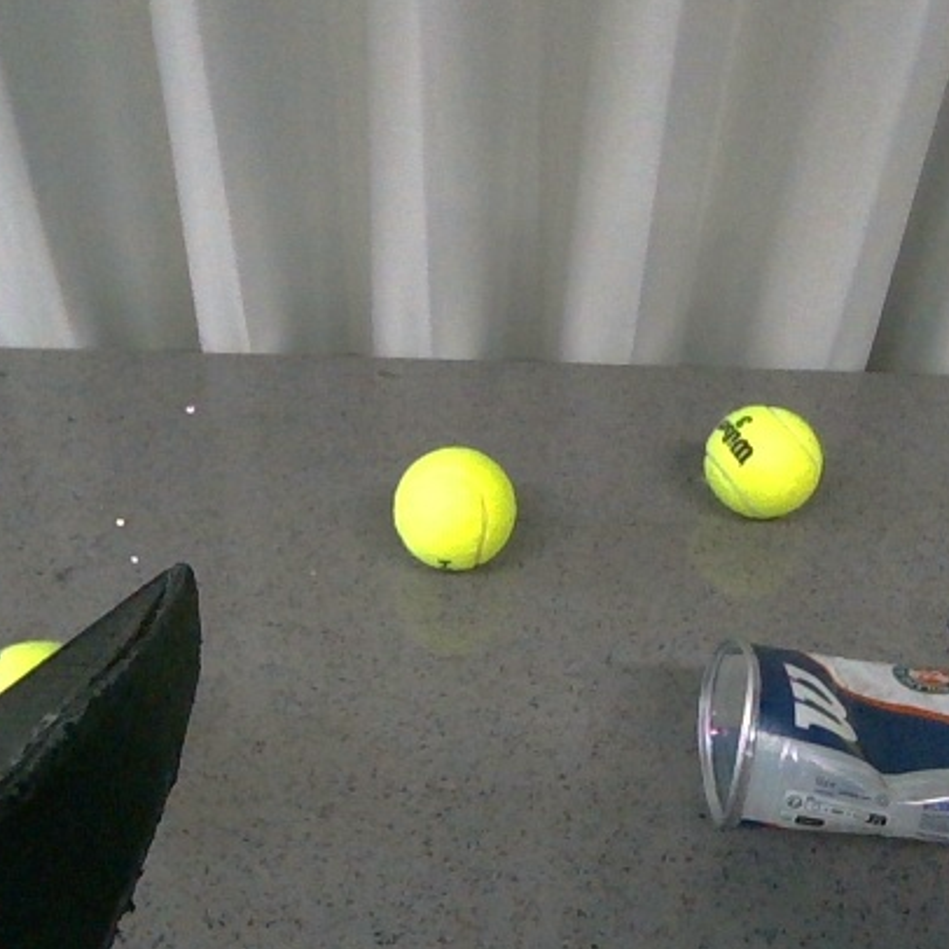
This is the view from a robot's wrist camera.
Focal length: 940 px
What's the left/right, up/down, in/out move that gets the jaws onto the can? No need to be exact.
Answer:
The fingertips need to go 14 cm right, 23 cm down and 18 cm forward.
